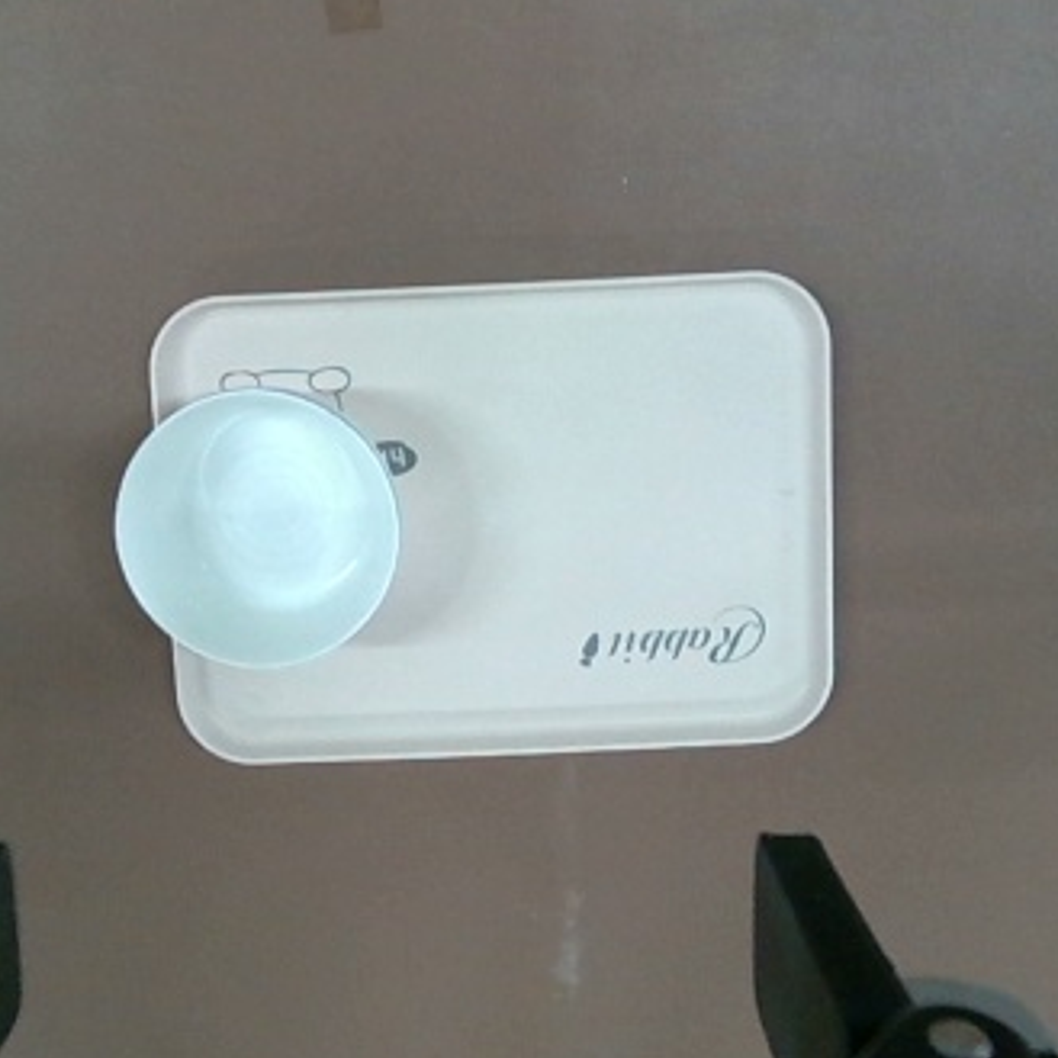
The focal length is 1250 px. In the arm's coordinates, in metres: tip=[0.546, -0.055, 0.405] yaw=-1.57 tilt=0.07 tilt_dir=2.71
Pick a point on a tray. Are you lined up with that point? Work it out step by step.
Tray: pixel (606, 448)
Going straight down, the gripper lands at: (473, 393)
Error right in the picture ≈ 0.060 m
Error up in the picture ≈ -0.027 m
Picture right, in the arm's axes = (cos(yaw), sin(yaw)) = (cos(-1.57), sin(-1.57)) = (0.001, -1.000)
Picture up, in the arm's axes = (-sin(yaw), cos(yaw)) = (1.000, 0.001)
Move = error right * picture right + error up * picture up = 0.060 * (0.001, -1.000) + (-0.027) * (1.000, 0.001) = (-0.027, -0.060) m
Target = tip + move = (0.546, -0.055) + (-0.027, -0.060) = (0.519, -0.115) m
Length of the move = sqrt((-0.027)^2 + (-0.060)^2) = 0.066 m
Lined up (within 0.02 m)? 0.066 >= 0.02, so no
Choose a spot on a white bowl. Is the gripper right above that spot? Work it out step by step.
White bowl: pixel (255, 503)
Going straight down, the gripper lands at: (473, 393)
Error right in the picture ≈ -0.099 m
Error up in the picture ≈ -0.046 m
Picture right, in the arm's axes = (cos(yaw), sin(yaw)) = (cos(-1.57), sin(-1.57)) = (0.001, -1.000)
Picture up, in the arm's axes = (-sin(yaw), cos(yaw)) = (1.000, 0.001)
Move = error right * picture right + error up * picture up = -0.099 * (0.001, -1.000) + (-0.046) * (1.000, 0.001) = (-0.046, 0.099) m
Target = tip + move = (0.546, -0.055) + (-0.046, 0.099) = (0.500, 0.044) m
Length of the move = sqrt((-0.046)^2 + 0.099^2) = 0.109 m
Lined up (within 0.02 m)? 0.109 >= 0.02, so no
